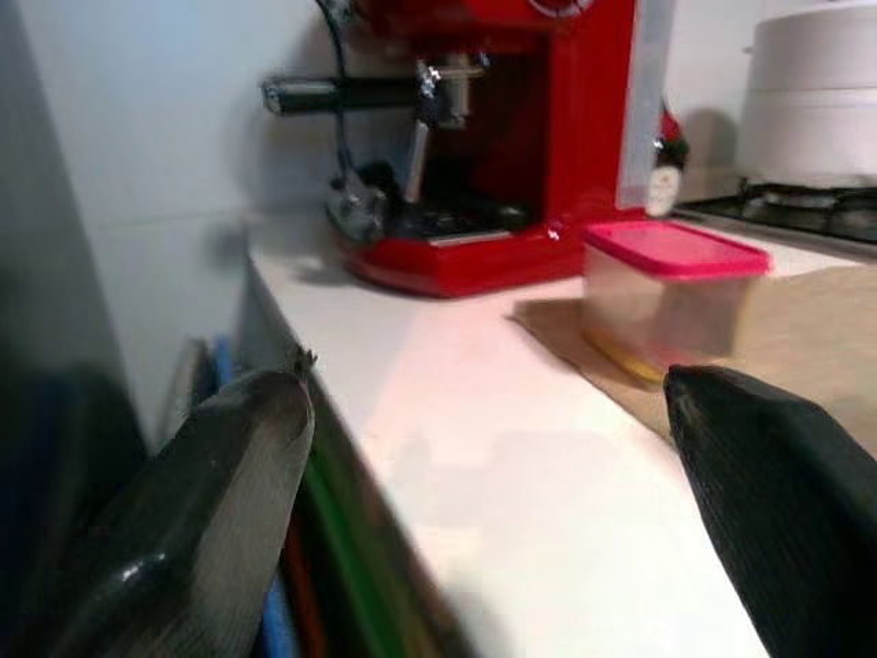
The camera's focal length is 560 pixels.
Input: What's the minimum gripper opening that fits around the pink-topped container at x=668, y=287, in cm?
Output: 8.5 cm or so.
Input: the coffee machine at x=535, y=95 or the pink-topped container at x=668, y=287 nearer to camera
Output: The pink-topped container is closer.
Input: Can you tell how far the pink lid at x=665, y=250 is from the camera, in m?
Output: It's roughly 0.282 m from the lens.
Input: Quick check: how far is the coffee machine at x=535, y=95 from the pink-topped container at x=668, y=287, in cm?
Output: 23.2 cm or so.
